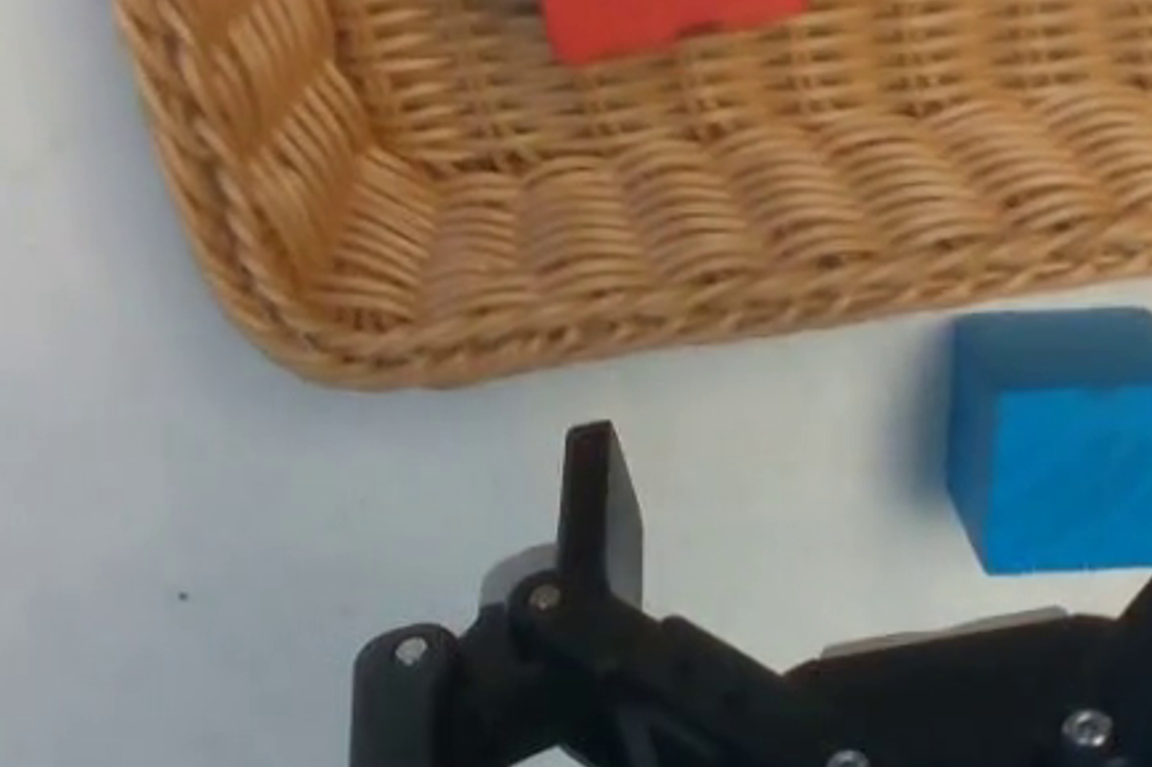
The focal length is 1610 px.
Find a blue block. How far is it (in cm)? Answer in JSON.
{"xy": [1073, 444], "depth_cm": 37.2}
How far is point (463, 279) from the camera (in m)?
0.342
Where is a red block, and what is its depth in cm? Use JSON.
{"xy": [611, 3], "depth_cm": 29.9}
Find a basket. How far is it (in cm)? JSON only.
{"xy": [423, 205], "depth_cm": 36.2}
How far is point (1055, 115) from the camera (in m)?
0.361
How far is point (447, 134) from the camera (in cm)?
36.3
